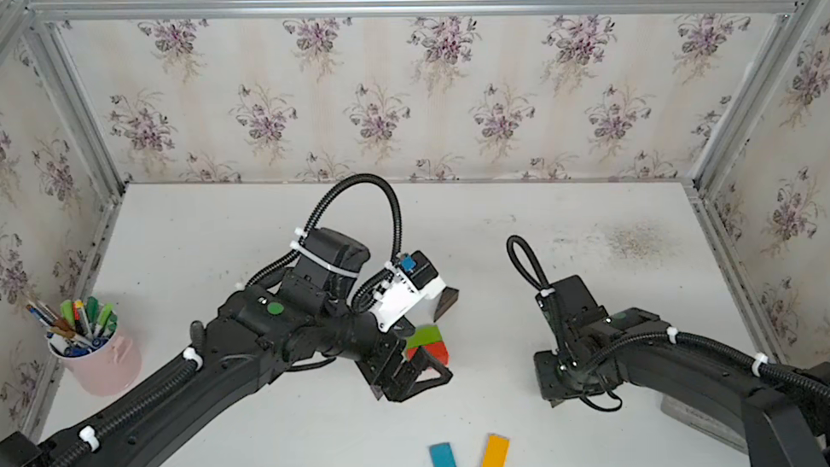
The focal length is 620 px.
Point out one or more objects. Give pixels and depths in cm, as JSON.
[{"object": "yellow long block", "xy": [494, 455], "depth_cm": 88.6}, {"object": "teal long block", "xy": [442, 458], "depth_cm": 87.2}, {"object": "colourful pens bundle", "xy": [81, 325], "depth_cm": 90.1}]
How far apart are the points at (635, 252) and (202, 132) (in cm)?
82.6
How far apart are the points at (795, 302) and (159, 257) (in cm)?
108.6
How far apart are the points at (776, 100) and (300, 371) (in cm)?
93.0
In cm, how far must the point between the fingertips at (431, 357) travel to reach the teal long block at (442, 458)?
19.6
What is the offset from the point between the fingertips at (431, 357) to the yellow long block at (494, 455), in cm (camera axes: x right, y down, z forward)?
9.7, 16.2, 12.4
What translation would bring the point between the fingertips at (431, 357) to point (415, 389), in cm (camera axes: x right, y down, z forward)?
-2.1, 2.3, -7.2
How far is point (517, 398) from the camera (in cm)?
95.7
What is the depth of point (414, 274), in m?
0.677
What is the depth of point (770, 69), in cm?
105.2
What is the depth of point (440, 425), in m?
0.918
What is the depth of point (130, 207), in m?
1.212
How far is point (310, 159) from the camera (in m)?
1.221
